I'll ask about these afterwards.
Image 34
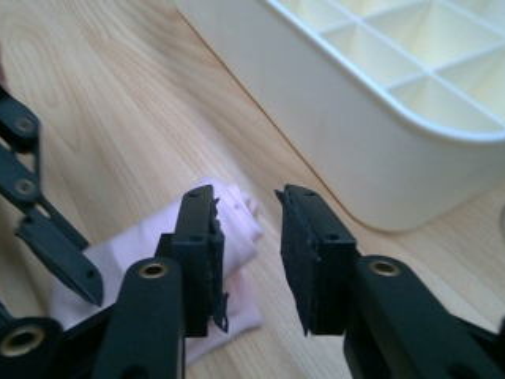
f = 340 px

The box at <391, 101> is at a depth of 0.12 meters.
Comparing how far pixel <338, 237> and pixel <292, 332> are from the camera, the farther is pixel <292, 332>.
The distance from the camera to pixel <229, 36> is 0.22 meters.
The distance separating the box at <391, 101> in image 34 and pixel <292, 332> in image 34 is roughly 0.10 meters.
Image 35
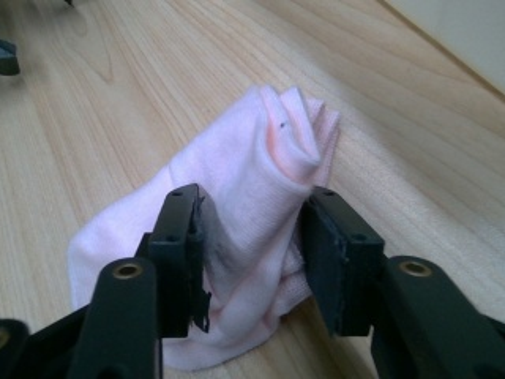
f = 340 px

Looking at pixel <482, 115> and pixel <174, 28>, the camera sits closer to pixel <482, 115>.
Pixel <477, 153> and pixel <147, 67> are 0.14 meters apart.
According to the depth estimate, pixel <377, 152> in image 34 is 0.14 meters from the camera.
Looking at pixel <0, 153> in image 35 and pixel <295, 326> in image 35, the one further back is pixel <0, 153> in image 35.
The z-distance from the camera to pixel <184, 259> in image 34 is 0.07 meters.
